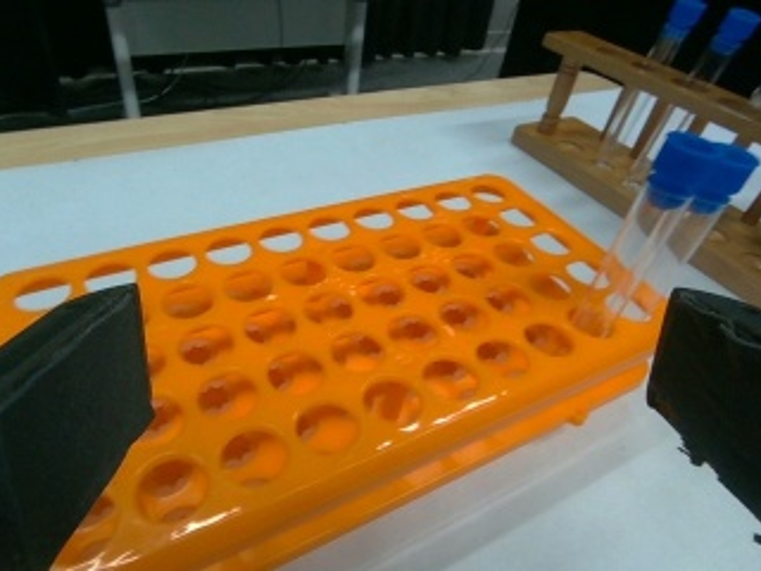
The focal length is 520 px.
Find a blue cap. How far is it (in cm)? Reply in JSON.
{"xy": [728, 172], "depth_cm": 15.7}
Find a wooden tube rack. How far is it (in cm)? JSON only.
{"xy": [759, 262], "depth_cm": 30.2}
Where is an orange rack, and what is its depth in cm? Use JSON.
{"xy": [369, 353], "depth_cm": 17.8}
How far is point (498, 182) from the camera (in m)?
0.27
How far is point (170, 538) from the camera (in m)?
0.12
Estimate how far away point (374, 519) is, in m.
0.17
